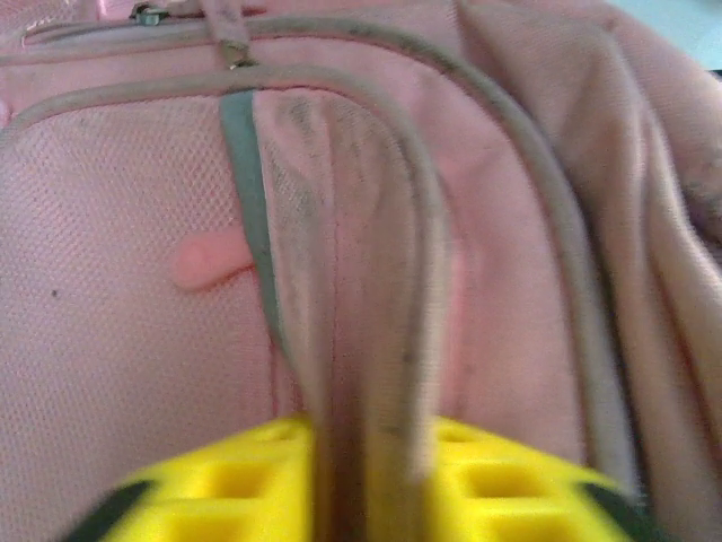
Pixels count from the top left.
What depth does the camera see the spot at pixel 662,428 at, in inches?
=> The depth is 3in.
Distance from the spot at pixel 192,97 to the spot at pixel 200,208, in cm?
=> Best guess: 3cm.
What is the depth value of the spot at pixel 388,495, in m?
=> Maybe 0.08m.
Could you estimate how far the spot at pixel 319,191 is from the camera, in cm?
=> Approximately 10cm.
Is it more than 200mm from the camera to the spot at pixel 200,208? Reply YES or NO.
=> NO
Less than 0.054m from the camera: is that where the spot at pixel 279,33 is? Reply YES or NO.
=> NO
